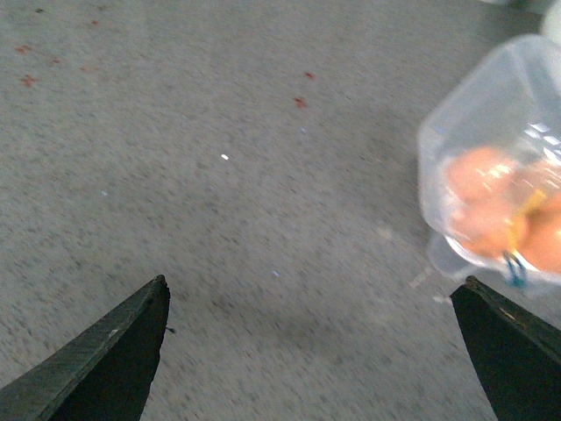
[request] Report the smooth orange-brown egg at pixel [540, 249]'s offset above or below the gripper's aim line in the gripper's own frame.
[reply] Down: 62 millimeters
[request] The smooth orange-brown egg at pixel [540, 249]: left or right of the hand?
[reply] Right
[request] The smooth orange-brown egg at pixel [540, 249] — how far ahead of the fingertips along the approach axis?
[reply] 106 millimeters
